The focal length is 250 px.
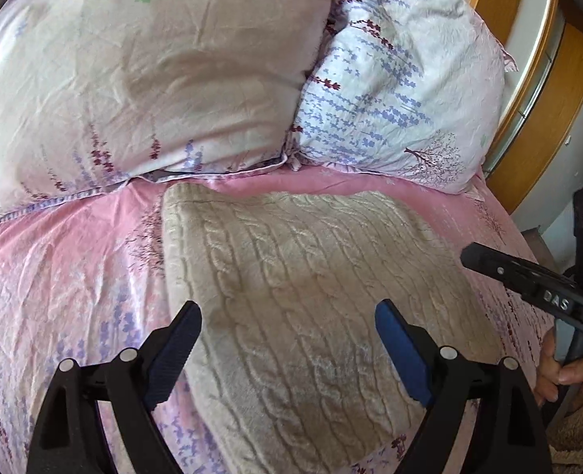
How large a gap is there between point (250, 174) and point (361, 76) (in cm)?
17.1

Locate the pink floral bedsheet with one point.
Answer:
[61,282]

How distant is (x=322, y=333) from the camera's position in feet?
0.424

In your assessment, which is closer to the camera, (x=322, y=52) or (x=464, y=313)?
(x=464, y=313)

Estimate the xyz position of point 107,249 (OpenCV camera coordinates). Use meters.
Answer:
(-0.172, 0.011, 0.184)

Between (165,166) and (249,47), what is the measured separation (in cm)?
14.4

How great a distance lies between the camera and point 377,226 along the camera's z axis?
0.676 ft

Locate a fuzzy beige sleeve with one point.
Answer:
(580,431)

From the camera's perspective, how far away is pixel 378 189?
1.092ft

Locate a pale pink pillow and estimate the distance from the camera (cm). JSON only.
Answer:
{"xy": [130, 77], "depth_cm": 13.3}

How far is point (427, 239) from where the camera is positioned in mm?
227

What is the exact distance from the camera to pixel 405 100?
0.814 feet

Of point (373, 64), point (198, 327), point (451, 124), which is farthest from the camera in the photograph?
point (451, 124)

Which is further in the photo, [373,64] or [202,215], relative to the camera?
[373,64]

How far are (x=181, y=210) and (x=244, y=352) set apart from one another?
0.382 ft

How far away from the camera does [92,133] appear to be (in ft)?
0.488

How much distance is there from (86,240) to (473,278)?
0.467 meters

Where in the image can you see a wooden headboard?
(540,109)

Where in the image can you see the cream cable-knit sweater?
(311, 298)

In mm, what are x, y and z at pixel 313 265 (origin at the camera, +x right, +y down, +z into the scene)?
(14, 19, 160)

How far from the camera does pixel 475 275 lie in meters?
0.274

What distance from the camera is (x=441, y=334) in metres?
0.158
